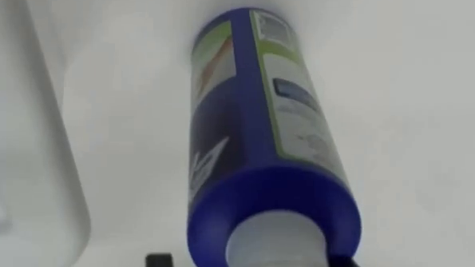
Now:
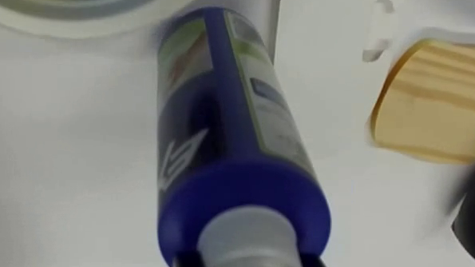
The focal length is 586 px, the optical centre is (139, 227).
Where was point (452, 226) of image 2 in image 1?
out of view
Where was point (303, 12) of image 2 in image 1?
out of view
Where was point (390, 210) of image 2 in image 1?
out of view
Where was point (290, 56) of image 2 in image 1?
out of view
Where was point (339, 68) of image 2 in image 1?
out of view
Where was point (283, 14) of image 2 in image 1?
out of view
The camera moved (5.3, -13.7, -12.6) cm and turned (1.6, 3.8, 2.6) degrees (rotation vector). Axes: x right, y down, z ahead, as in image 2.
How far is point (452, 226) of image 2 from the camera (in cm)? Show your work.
In image 1: out of view, so can't triangulate
Estimated depth ≈ 36.1 cm
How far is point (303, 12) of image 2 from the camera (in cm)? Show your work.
In image 1: out of view, so can't triangulate
Estimated depth ≈ 28.3 cm
